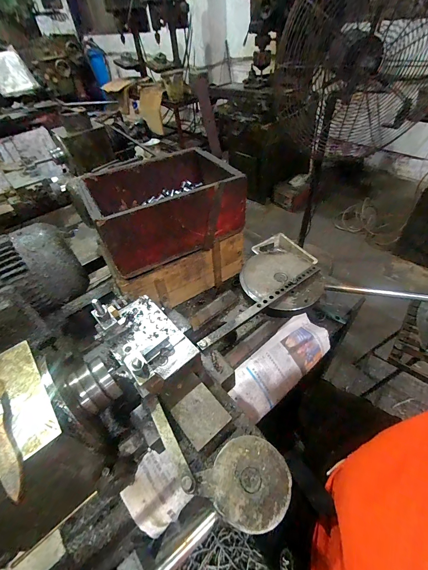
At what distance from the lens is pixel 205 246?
26.79 inches

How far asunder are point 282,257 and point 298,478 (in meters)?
0.47

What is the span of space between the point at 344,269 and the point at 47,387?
1.91m

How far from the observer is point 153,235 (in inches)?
22.68

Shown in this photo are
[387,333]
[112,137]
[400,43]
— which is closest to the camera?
[400,43]

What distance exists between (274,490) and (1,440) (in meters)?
0.32

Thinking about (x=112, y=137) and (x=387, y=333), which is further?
(x=387, y=333)

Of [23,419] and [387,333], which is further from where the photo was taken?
[387,333]

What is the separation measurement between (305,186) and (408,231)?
947mm

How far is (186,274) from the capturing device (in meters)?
0.70

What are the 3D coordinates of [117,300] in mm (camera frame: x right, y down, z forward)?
(-202, 33, 552)

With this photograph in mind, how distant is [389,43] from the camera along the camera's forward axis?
0.87 meters

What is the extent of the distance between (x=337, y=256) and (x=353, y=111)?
109.3 cm

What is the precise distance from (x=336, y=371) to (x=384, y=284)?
832 millimetres

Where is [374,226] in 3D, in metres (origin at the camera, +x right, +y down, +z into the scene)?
(1.316, -0.477, 2.150)

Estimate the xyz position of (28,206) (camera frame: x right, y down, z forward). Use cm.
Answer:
(-72.1, -30.7, 101.8)

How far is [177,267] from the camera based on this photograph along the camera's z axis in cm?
67.1

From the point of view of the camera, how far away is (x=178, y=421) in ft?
1.34

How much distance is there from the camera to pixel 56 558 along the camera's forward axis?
50.0 centimetres

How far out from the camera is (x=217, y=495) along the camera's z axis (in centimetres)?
33.3

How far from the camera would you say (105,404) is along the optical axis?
37.0 centimetres

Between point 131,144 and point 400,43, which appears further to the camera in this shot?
point 131,144

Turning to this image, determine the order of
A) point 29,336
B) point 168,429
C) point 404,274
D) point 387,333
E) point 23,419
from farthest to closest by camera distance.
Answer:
1. point 404,274
2. point 387,333
3. point 29,336
4. point 168,429
5. point 23,419
